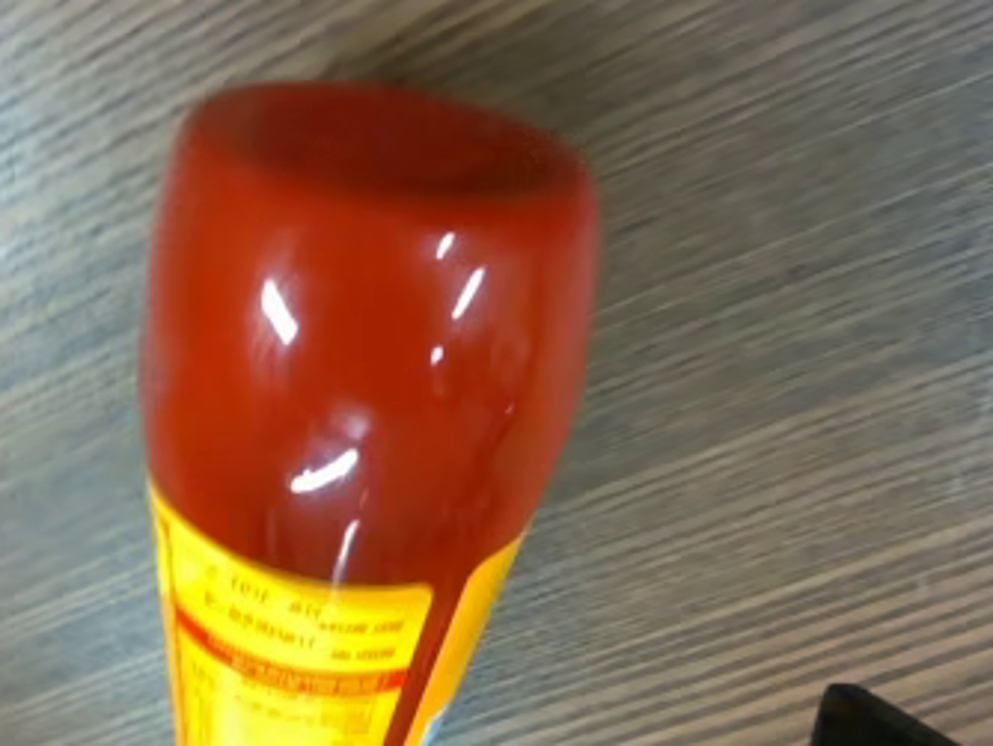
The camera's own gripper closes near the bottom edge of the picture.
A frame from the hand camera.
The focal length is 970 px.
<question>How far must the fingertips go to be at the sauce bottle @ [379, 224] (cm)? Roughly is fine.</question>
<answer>5 cm</answer>
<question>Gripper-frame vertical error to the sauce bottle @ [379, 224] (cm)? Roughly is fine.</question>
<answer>4 cm up</answer>
